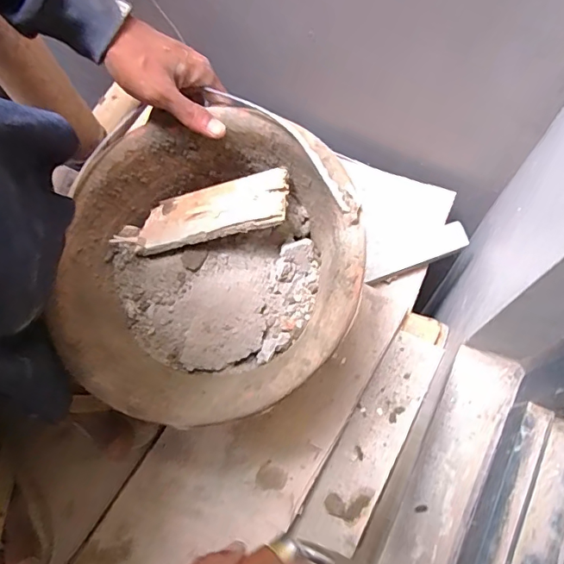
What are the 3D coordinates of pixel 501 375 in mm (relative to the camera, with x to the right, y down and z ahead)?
(175, 74, 385)

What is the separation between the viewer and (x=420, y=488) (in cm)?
36.5

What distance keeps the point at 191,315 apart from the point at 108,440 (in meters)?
0.165

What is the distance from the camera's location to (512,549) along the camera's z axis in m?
0.306

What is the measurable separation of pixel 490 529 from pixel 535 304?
14.9cm

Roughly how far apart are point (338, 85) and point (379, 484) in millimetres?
479

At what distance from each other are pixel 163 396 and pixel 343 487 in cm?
22.2

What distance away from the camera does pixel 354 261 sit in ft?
1.158

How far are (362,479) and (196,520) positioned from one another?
0.161 metres

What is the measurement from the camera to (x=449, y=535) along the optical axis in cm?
35.0

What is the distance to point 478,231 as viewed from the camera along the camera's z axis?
65.4cm

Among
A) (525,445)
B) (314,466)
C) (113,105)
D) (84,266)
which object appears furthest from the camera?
(113,105)

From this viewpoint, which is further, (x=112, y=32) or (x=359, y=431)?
(x=359, y=431)

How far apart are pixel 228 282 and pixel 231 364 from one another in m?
0.072

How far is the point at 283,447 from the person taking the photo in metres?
0.471

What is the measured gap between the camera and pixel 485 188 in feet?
2.123

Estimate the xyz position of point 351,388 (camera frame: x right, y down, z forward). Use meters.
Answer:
(0.069, 0.106, 0.482)

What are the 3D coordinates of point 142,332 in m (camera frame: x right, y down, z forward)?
(-0.125, 0.045, 0.437)

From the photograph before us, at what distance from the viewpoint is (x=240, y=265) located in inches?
17.05

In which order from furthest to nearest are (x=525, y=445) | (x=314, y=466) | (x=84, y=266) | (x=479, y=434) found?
(x=314, y=466), (x=84, y=266), (x=479, y=434), (x=525, y=445)

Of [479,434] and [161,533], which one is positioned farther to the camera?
[161,533]

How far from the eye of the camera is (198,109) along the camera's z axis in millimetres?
386
